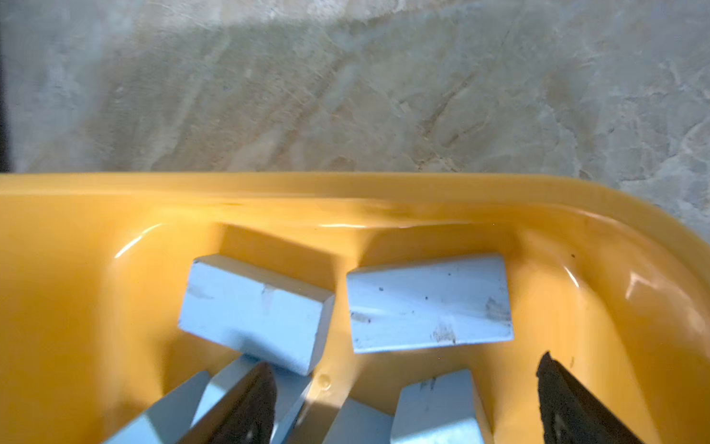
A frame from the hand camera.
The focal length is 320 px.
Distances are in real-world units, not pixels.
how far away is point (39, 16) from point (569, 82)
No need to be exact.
Somewhere around 26 cm.
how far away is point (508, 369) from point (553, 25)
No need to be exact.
Somewhere around 13 cm.
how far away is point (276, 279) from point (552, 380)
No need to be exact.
Somewhere around 11 cm.
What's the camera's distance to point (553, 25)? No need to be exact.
That's 12 cm.
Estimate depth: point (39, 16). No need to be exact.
Maybe 19 cm.
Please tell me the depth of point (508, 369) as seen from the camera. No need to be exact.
I'd say 13 cm.
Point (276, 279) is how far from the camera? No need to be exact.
It's roughly 15 cm from the lens.
